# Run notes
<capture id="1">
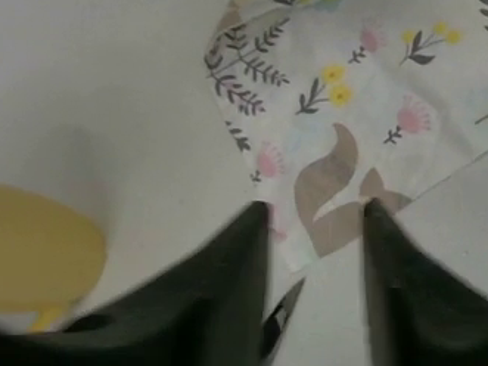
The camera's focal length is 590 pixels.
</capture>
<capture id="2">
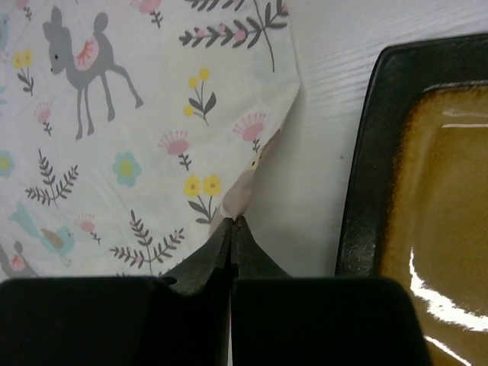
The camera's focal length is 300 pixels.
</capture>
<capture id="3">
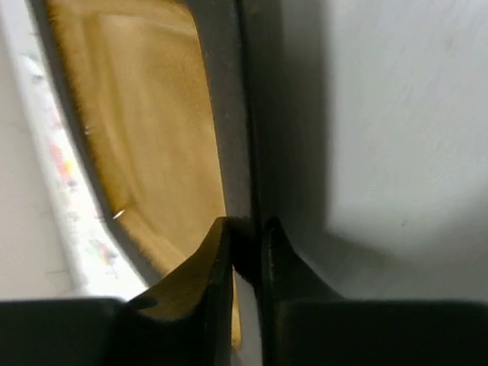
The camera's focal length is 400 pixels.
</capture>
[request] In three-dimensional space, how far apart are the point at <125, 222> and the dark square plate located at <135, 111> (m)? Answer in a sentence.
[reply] The distance is about 0.099 m.
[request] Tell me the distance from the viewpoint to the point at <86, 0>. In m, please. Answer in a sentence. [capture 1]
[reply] It's about 0.506 m away.
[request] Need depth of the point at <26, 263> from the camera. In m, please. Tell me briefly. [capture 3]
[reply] About 0.877 m from the camera.
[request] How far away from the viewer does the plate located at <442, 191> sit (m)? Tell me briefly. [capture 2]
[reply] Somewhere near 0.150 m.
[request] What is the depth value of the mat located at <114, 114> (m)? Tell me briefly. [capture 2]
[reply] 0.234 m, roughly.
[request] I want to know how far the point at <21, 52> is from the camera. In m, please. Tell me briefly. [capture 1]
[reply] 0.543 m from the camera.
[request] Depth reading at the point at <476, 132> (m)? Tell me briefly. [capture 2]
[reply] 0.140 m from the camera.
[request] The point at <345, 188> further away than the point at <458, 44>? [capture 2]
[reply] Yes.
